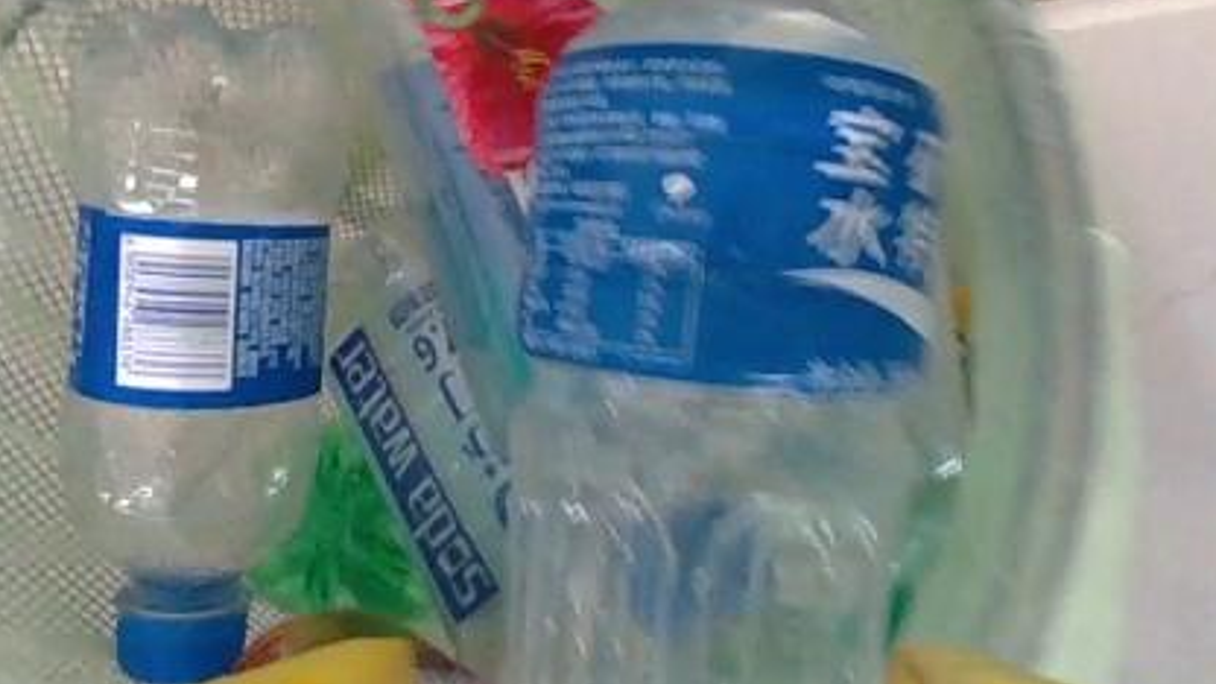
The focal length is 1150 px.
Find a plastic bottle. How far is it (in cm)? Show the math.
Pixel: (732, 314)
Opposite edges: (520, 317), (928, 345)
Span in the image = sqrt((928 - 520)**2 + (345 - 317)**2) = 409 px
Actual span ~ 5.9 cm
Depth = focal length * actual span / span in the image = 1150 * 5.9 / 409 = 16.6 cm
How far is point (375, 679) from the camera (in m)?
0.08
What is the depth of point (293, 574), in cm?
29.9
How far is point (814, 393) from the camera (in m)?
0.16
